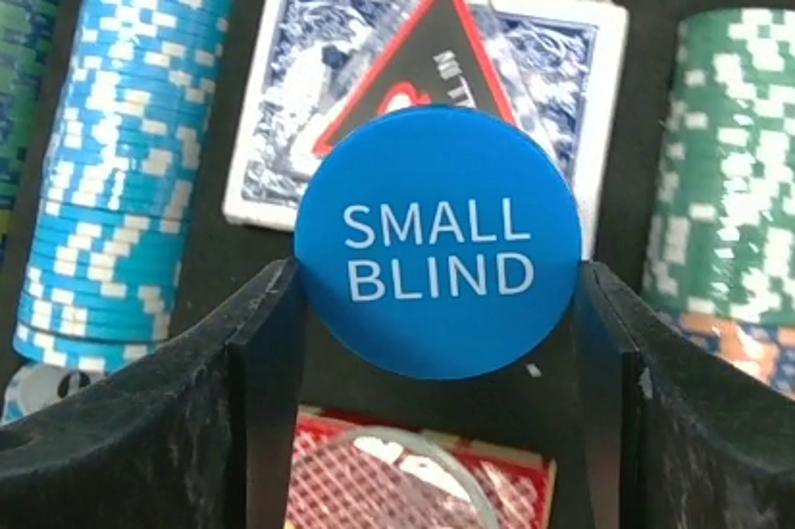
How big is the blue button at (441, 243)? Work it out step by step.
Actual size ~ 4.9 cm
Opposite edges: (295, 243), (580, 243)
Apparent size = 580 - 295 = 285 px
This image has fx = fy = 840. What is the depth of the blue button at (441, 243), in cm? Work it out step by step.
Distance = focal length * actual size / apparent size = 840 * 4.9 / 285 = 14.4 cm
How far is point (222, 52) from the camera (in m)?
0.218
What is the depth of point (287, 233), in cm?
20.9
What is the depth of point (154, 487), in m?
0.074
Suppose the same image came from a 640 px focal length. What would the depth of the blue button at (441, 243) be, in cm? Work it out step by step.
Distance = focal length * actual size / apparent size = 640 * 4.9 / 285 = 11.0 cm
